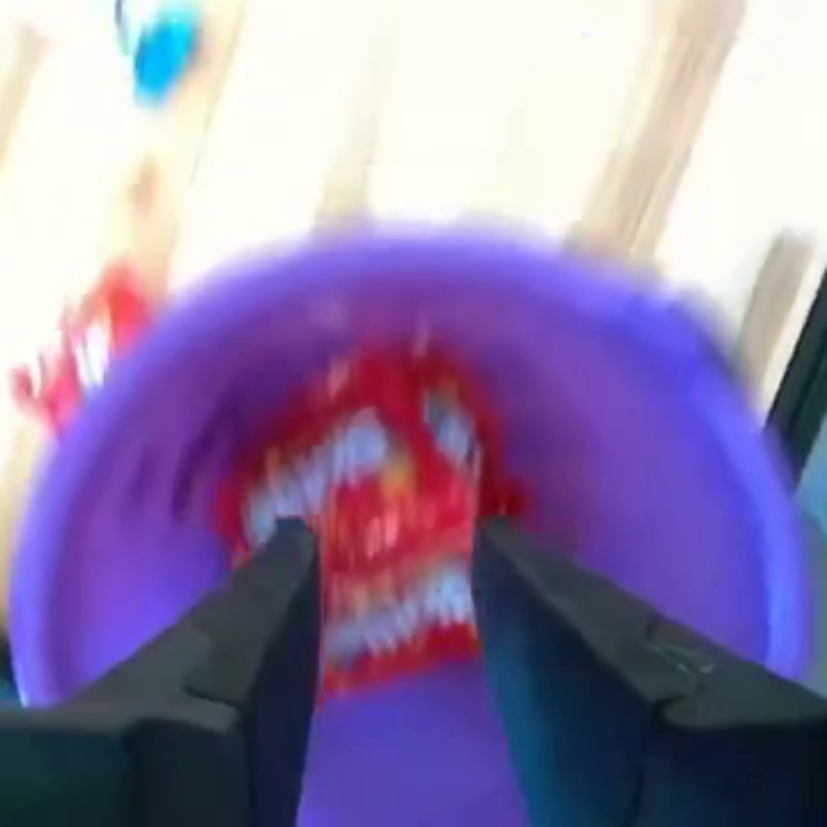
From the jaws, how far left or right is the purple bucket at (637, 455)? A rough figure will do. 67 mm to the right
how far ahead along the gripper direction is the purple bucket
A rough figure will do. 76 mm
